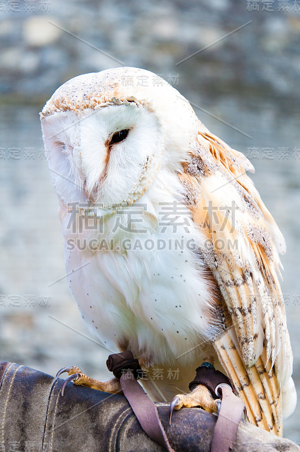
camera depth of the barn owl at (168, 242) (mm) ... 492
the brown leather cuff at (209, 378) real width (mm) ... 26
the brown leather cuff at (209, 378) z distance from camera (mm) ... 523
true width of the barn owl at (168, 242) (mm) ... 163
